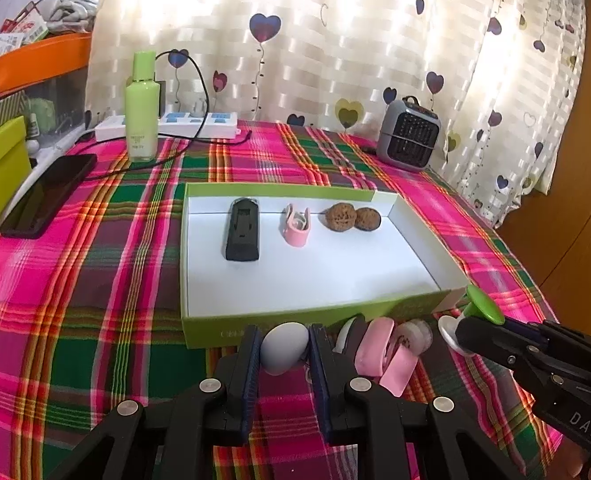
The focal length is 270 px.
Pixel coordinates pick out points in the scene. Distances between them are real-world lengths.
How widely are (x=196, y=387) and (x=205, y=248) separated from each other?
6.31 inches

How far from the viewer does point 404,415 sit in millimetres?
64

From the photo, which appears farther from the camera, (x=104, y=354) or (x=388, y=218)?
(x=388, y=218)

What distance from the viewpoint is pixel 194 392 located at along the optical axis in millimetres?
69

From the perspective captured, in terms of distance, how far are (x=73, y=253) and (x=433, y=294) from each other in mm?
307

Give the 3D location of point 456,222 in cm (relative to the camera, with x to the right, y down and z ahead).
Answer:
(25.9, -3.2, 38.5)

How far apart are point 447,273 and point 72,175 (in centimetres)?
43.8

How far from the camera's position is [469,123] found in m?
0.63

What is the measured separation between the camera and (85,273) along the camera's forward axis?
172 millimetres

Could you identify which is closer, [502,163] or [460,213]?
[460,213]

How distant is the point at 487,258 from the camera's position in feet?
1.07

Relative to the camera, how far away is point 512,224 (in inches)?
33.11

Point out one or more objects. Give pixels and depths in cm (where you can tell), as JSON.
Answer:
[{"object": "green bottle", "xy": [143, 104], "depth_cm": 27.2}, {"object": "black phone", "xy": [48, 194]}, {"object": "power strip", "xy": [176, 123], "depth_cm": 38.6}, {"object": "grey heater", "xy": [408, 137], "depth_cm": 45.5}, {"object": "wooden cabinet", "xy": [585, 183]}, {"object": "pink clip", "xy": [297, 224], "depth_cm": 25.2}]

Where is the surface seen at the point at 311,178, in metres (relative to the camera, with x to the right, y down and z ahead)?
(0.022, -0.083, 0.359)

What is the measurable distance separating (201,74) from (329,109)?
30.2 cm

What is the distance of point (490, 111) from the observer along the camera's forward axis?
0.59 m

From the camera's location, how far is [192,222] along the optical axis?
242 mm

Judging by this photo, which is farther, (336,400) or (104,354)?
(104,354)
